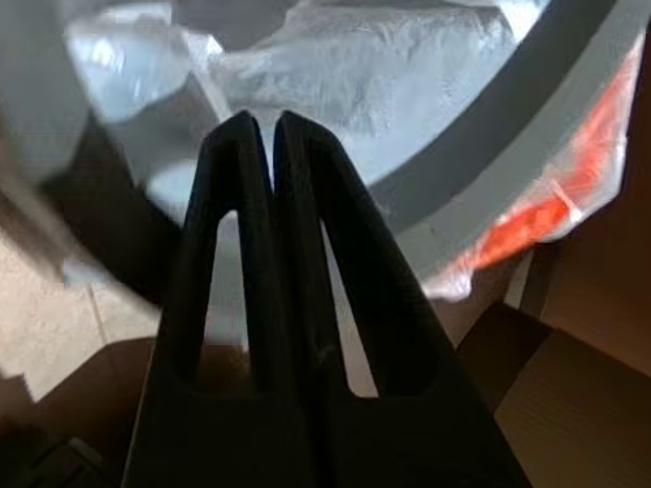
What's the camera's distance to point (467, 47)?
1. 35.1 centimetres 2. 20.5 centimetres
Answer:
2
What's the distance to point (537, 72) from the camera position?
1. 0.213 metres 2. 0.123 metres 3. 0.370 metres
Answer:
1
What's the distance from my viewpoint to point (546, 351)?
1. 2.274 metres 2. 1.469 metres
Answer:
2
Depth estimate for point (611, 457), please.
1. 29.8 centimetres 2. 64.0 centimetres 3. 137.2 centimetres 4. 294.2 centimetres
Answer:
3
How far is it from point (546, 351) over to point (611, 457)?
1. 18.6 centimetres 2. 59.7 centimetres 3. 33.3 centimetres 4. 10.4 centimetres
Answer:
1
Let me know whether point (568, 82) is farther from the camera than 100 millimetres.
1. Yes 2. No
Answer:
1
